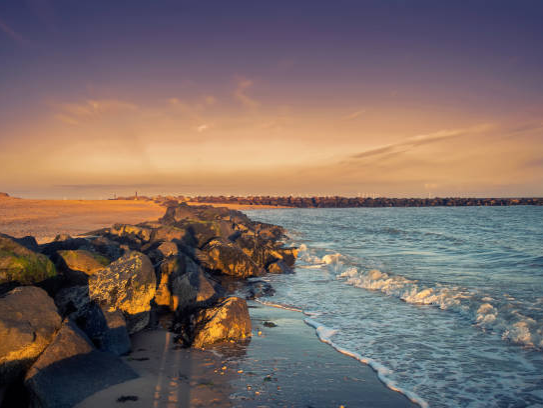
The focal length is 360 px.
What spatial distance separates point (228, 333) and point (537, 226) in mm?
41686

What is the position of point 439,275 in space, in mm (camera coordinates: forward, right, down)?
(13232, 6101, 2598)

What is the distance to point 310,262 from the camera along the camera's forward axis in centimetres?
1657

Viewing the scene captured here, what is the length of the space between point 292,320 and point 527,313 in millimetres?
5395

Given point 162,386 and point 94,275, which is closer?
point 162,386

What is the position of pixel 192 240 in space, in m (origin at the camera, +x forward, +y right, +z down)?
(14.52, -3.21, 1.48)

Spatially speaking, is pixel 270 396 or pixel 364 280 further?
pixel 364 280

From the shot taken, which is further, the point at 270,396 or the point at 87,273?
the point at 87,273

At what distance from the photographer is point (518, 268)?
1486 cm

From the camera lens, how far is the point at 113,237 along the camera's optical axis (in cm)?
1536

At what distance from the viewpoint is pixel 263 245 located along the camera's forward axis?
15.1 m

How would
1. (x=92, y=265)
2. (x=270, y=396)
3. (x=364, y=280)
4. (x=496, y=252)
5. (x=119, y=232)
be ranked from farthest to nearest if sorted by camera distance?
(x=496, y=252) → (x=119, y=232) → (x=364, y=280) → (x=92, y=265) → (x=270, y=396)

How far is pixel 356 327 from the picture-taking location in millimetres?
7509

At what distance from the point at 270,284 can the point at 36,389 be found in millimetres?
8078

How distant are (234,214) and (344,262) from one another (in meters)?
20.7

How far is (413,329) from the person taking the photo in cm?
750

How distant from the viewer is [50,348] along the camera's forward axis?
4307mm

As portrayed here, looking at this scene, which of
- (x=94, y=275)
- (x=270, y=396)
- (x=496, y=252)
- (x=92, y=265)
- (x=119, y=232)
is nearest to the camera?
(x=270, y=396)

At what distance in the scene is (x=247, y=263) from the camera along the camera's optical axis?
12.6m

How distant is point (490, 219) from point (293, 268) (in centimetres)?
4611

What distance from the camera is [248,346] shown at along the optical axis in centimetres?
608

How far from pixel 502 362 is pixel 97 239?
34.3 ft

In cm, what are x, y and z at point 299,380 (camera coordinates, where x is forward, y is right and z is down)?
(489, 38, 239)
